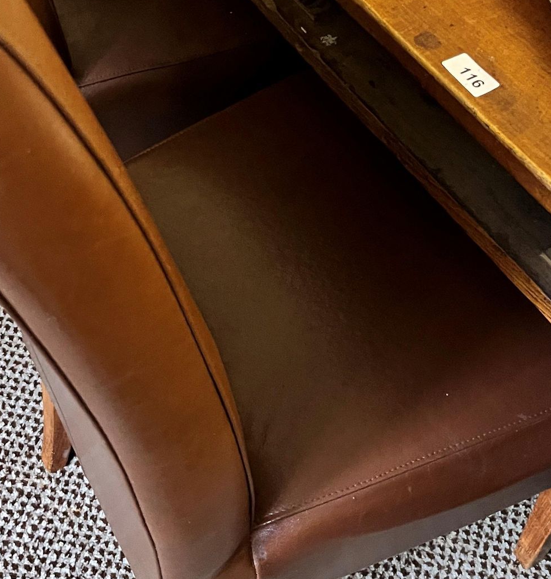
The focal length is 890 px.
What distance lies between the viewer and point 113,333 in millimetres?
380

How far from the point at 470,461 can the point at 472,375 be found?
0.06m

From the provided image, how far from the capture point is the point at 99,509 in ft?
3.48

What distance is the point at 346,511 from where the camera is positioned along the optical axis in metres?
0.65

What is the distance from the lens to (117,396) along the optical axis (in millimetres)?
414

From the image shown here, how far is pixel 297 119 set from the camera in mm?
813

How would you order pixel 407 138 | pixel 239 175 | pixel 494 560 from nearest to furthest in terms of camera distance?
1. pixel 407 138
2. pixel 239 175
3. pixel 494 560

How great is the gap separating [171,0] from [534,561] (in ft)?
2.43

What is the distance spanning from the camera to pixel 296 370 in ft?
2.23

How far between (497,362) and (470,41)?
0.28 meters

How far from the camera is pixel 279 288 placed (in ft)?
2.35

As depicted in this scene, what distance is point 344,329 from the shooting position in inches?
27.6

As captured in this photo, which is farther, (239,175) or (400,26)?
(239,175)

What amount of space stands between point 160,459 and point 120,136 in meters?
0.50

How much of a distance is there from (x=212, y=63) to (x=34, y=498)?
559 millimetres

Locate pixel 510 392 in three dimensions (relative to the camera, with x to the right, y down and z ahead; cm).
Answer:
(18, 8, 69)

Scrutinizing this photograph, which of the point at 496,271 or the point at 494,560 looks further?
the point at 494,560

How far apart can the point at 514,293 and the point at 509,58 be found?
0.26 m

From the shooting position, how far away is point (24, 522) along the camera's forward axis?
3.47 feet

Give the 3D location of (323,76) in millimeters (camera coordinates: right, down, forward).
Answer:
(37, -163, 670)

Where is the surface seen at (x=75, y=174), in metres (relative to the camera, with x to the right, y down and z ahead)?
(-0.07, -0.04, 0.32)

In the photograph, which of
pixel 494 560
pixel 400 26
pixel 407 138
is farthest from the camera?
pixel 494 560

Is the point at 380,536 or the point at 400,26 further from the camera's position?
the point at 380,536
